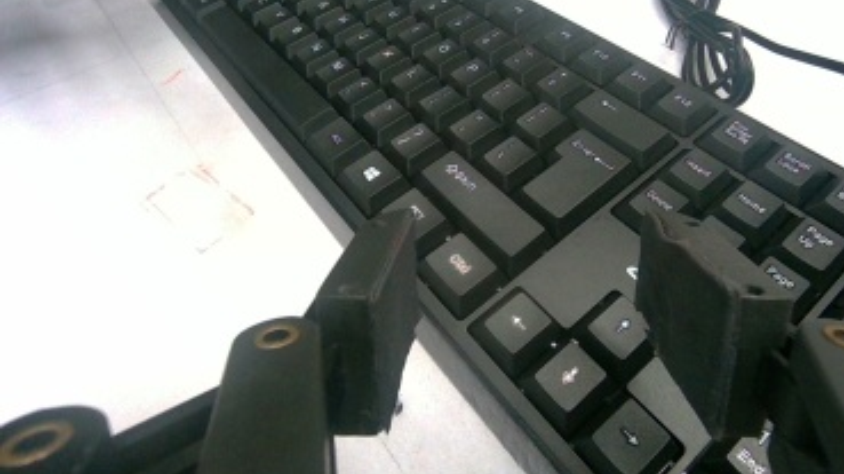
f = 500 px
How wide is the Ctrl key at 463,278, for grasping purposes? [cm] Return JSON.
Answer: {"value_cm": 2.1}
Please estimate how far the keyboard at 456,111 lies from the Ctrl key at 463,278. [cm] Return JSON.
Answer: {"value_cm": 6.9}
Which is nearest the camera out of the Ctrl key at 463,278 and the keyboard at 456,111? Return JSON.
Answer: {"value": "Ctrl key"}
